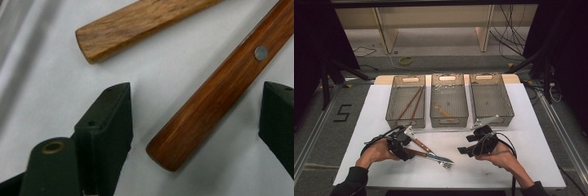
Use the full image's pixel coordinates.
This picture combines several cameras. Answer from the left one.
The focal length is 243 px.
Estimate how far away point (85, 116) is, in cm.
7.1
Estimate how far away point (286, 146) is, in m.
0.079
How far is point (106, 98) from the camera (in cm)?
8.2
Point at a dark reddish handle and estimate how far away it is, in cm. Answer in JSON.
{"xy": [231, 87], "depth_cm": 9.9}
